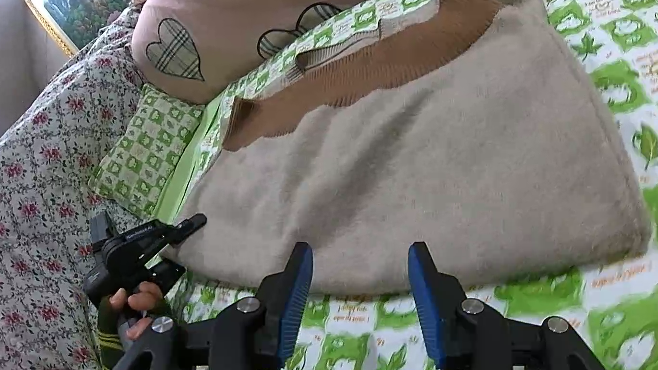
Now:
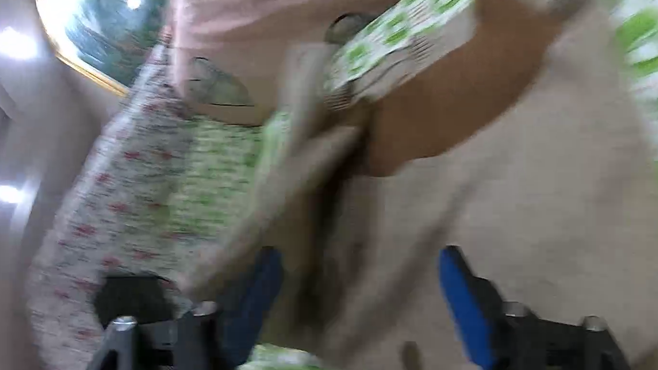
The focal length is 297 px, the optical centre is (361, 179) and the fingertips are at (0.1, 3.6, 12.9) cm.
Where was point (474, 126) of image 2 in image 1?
[430, 67]
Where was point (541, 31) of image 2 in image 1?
[492, 8]
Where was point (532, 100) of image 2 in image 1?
[476, 47]
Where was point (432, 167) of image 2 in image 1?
[389, 96]
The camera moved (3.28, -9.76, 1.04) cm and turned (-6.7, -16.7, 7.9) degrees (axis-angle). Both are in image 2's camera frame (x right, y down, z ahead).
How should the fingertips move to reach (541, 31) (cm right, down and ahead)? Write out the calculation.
In image 1: (492, 8)
Lens distortion: too large to triangulate
Estimated depth ≈ 14.4 cm
Right of the camera ≈ 11.3 cm
Down from the camera ≈ -9.2 cm
From the fingertips = (right, down, depth) - fingertips = (11.3, -9.2, 14.4) - (0.1, 3.6, 12.9) = (11.2, -12.8, 1.5) cm
Between the fingers? no
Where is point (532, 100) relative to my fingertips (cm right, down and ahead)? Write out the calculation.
In image 1: (476, 47)
Lens distortion: too large to triangulate
Estimated depth ≈ 14.7 cm
Right of the camera ≈ 9.9 cm
Down from the camera ≈ -4.5 cm
From the fingertips = (right, down, depth) - fingertips = (9.9, -4.5, 14.7) - (0.1, 3.6, 12.9) = (9.8, -8.1, 1.8) cm
Between the fingers? no
